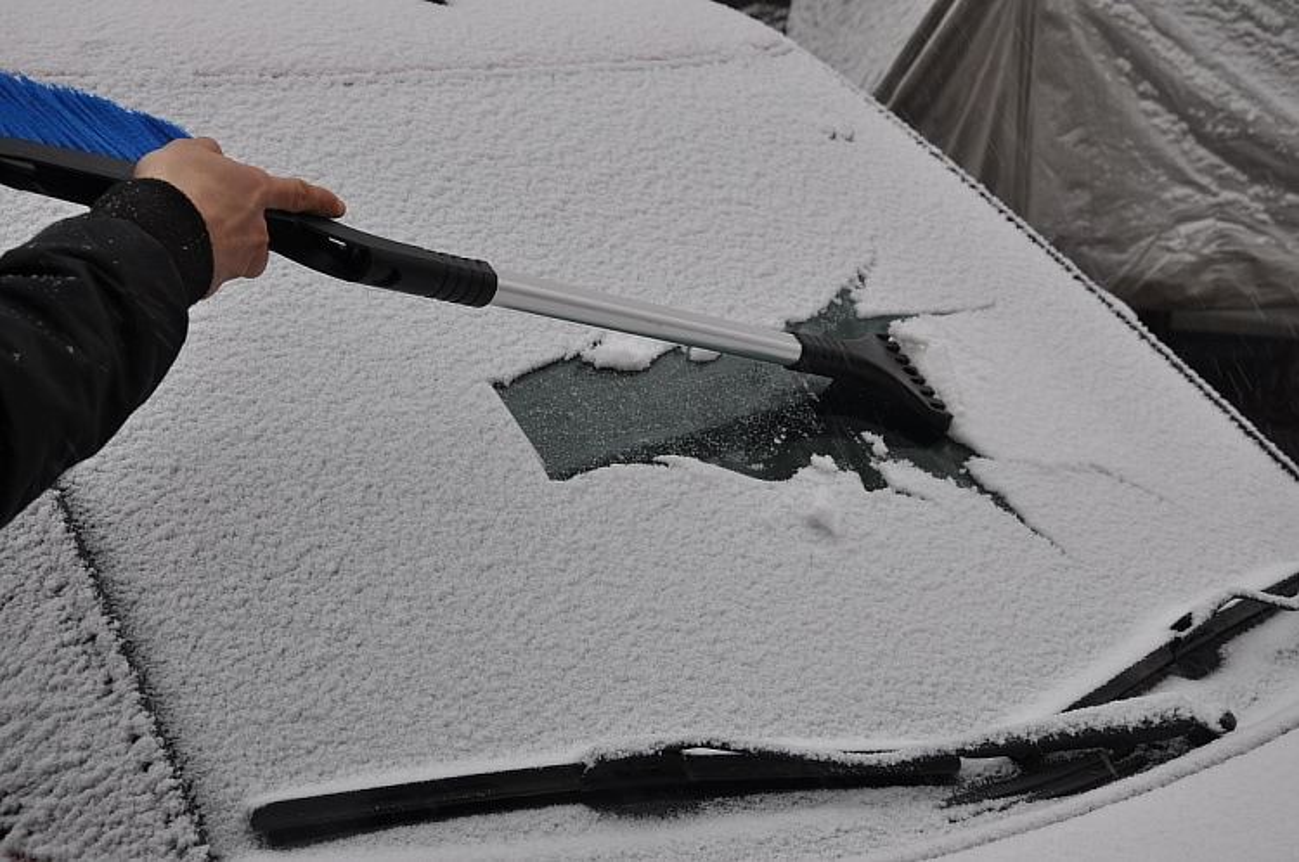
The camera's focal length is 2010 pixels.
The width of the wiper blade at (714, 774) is 0.035 meters.
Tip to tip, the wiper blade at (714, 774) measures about 0.620 meters.
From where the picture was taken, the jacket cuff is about 1.120 meters away.
